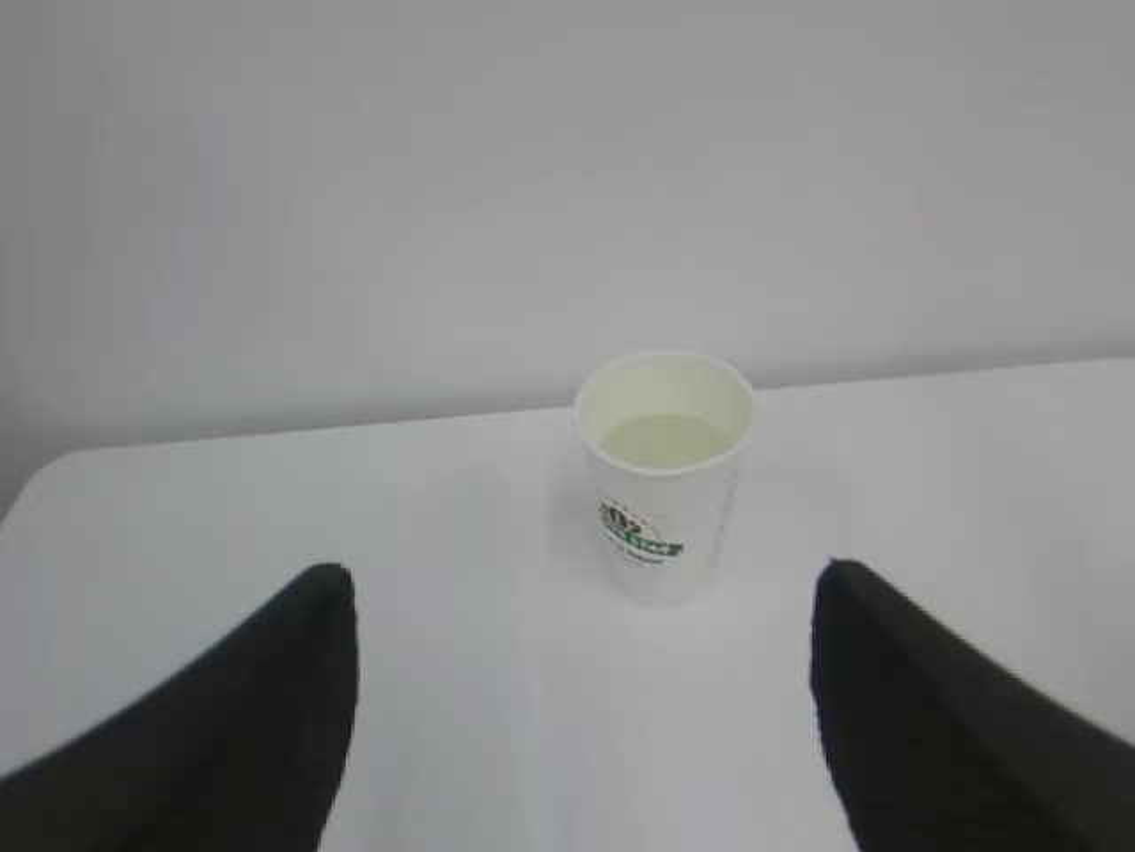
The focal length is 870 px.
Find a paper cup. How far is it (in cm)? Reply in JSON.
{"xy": [664, 418], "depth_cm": 44.9}
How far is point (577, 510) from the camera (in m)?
0.510
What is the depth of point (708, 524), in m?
0.404
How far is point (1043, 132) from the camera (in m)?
0.481
